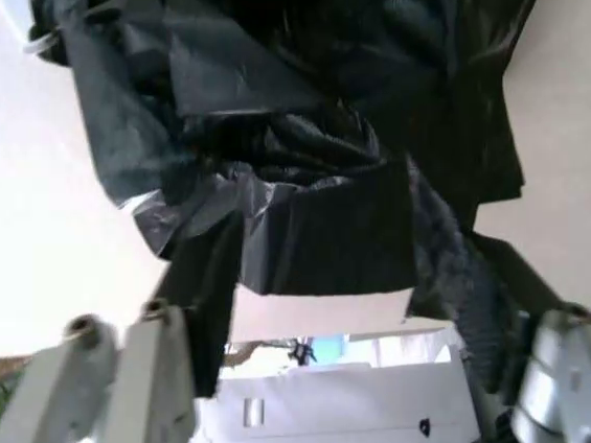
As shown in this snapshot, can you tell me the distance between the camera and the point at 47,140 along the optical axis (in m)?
0.371

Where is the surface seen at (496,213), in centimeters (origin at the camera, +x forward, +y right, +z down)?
(47.7, 28.5, -0.8)

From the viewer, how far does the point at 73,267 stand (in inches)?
20.51

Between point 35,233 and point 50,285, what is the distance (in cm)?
11.9

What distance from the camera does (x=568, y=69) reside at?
1.089 feet

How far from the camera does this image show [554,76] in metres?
0.337

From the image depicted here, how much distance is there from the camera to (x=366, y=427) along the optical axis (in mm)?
1120

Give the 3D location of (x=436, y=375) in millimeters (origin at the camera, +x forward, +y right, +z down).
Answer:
(1190, 502, 412)

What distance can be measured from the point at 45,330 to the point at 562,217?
91.1 centimetres

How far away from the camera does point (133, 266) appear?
52.7cm

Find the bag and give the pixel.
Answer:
[311, 133]

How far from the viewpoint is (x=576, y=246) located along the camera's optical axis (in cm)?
52.7

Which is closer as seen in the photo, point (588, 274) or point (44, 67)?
point (44, 67)

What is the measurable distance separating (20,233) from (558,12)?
2.155 feet

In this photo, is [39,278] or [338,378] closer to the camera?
[39,278]

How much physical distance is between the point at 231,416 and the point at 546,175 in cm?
108.9

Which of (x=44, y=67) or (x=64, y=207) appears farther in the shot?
(x=64, y=207)

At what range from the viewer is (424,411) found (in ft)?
3.724
